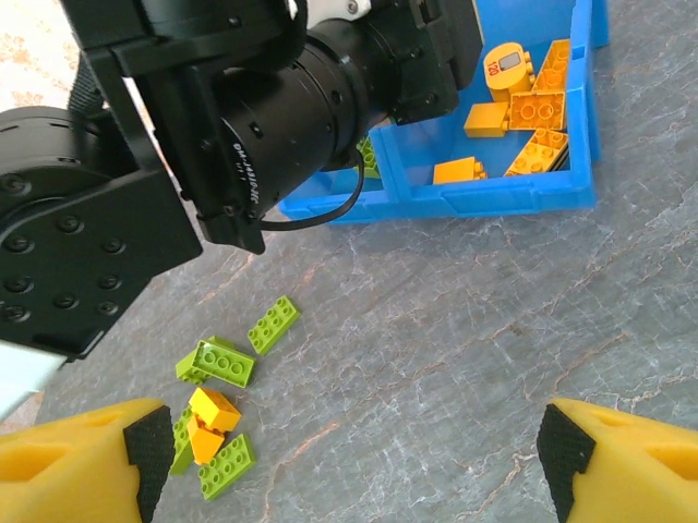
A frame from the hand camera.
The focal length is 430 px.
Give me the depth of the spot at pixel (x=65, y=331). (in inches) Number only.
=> 5.5
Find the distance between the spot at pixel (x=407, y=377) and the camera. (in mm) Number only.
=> 363
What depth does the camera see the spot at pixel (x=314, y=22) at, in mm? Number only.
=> 210
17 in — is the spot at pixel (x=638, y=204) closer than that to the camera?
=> Yep
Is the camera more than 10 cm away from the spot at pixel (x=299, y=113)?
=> Yep
